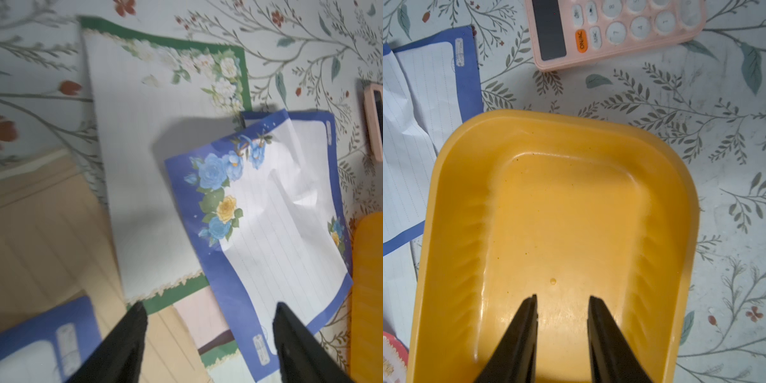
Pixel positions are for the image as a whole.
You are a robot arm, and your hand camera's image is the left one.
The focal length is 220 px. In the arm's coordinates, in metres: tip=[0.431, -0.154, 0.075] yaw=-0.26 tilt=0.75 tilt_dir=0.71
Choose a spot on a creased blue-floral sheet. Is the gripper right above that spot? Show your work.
Creased blue-floral sheet: pixel (267, 215)
Spot straight below the gripper: (172, 284)
Gap right in the image ≈ 0.084 m
Gap up in the image ≈ 0.043 m
Image right, in the arm's axes = (cos(yaw), sin(yaw)) = (cos(-0.26), sin(-0.26)) = (0.966, -0.257)
Image up, in the arm's axes = (-sin(yaw), cos(yaw)) = (0.257, 0.966)
Move = gap right * image right + gap up * image up = 0.084 * (0.966, -0.257) + 0.043 * (0.257, 0.966) = (0.092, 0.020) m
New position = tip + move = (0.431, -0.154) + (0.092, 0.020) = (0.523, -0.134) m
Length of the move = sqrt(0.092^2 + 0.020^2) = 0.094 m
Lined up (within 0.02 m)? 0.094 >= 0.02, so no
